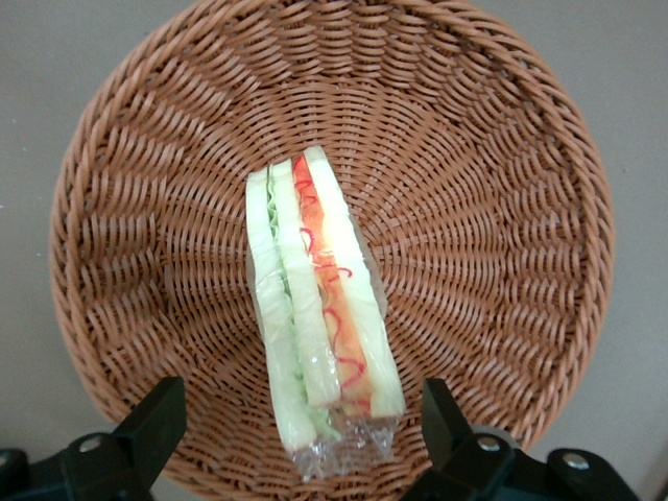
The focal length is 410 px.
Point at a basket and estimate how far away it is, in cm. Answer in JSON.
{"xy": [501, 157], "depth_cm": 24.0}
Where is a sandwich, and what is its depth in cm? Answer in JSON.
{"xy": [314, 325], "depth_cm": 16.2}
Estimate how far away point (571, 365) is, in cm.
21.4
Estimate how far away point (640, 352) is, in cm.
28.3
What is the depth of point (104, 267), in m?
0.221
